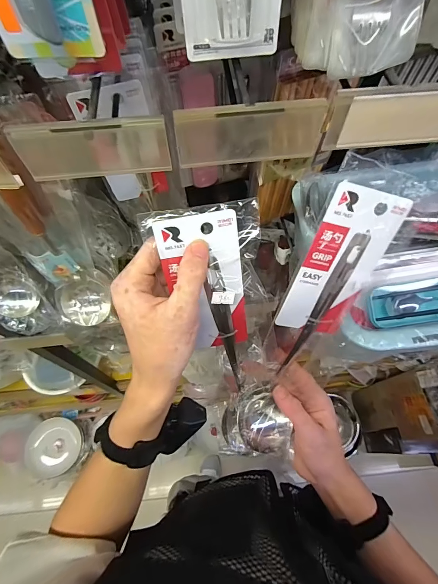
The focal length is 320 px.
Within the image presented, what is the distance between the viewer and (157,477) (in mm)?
1317

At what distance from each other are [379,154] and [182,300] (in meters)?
0.418

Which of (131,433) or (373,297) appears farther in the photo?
(373,297)

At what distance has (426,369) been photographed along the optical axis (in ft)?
3.563

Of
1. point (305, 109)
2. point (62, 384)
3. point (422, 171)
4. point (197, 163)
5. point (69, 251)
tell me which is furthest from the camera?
point (62, 384)

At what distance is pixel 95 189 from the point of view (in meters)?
0.460

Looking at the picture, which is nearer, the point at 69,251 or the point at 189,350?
the point at 189,350

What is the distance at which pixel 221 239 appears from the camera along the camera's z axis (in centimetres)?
27.4

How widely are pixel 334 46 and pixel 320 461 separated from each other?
1.281ft

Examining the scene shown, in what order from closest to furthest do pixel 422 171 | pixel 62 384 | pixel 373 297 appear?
pixel 373 297, pixel 422 171, pixel 62 384

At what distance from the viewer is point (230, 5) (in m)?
0.195

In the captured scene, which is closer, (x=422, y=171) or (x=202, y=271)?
(x=202, y=271)

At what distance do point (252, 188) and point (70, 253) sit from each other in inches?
10.94

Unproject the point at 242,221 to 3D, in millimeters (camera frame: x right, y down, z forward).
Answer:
(20, -61, 270)

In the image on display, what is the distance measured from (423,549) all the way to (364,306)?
1.762 meters

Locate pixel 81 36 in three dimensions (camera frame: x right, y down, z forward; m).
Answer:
(-0.082, -0.153, 0.185)

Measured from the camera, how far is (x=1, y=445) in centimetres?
139.2

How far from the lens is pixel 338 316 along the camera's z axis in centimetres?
32.6

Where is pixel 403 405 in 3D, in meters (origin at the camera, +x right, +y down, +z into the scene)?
(0.653, 0.399, 1.137)

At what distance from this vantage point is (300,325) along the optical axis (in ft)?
1.070

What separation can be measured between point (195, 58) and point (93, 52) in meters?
0.074

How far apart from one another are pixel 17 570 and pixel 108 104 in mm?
412

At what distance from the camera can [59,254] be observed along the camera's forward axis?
0.403 meters
